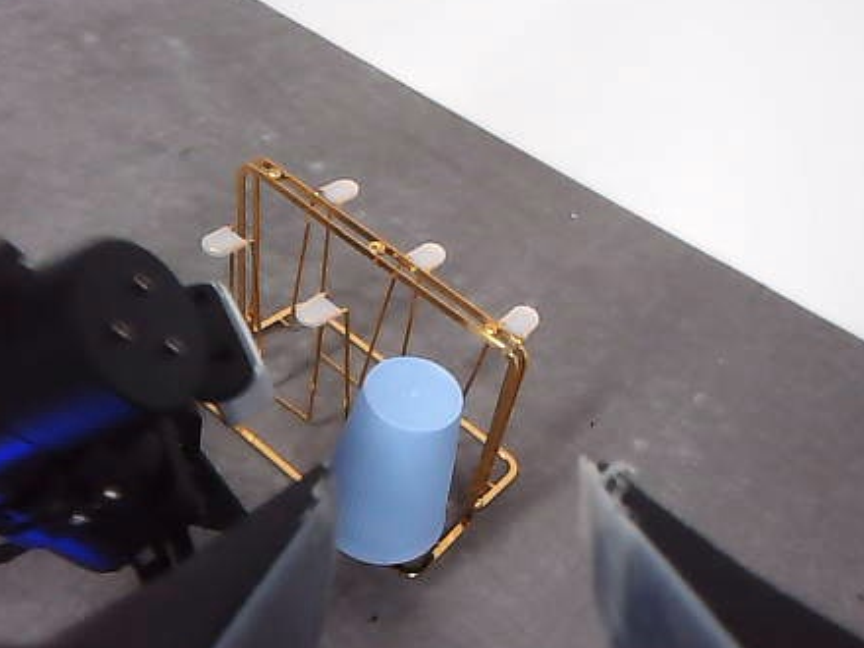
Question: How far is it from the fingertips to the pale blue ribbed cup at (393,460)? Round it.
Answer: about 35 centimetres

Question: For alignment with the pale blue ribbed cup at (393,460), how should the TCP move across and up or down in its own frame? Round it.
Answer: left: 4 centimetres, down: 17 centimetres

